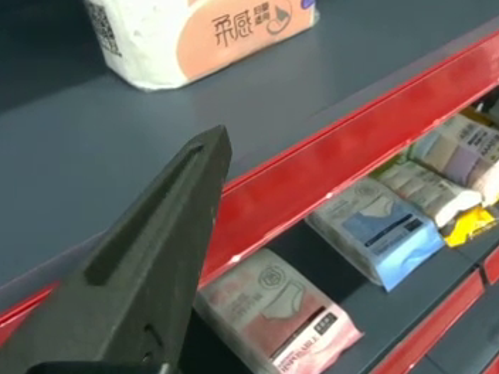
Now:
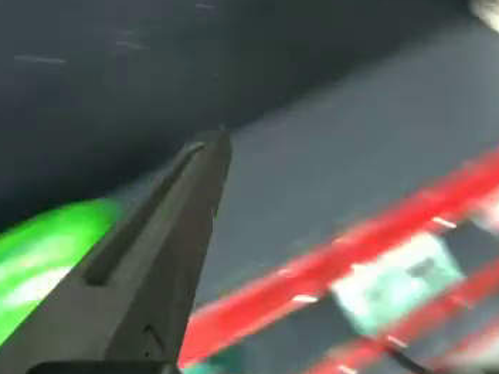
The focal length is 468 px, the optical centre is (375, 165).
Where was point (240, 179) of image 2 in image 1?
out of view
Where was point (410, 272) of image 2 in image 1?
out of view
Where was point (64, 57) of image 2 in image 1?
out of view
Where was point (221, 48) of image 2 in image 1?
out of view
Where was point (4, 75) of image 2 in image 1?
out of view
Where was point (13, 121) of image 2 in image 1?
out of view
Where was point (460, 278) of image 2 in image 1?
out of view
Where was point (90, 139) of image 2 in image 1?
out of view
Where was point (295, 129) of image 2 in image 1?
out of view
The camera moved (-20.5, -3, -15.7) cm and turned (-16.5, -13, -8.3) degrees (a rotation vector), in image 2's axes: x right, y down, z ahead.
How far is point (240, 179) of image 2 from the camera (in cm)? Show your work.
Match in image 1: out of view, so can't triangulate
Depth ~ 42.9 cm
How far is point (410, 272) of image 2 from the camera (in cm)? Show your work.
Match in image 1: out of view, so can't triangulate
Depth ~ 73.7 cm
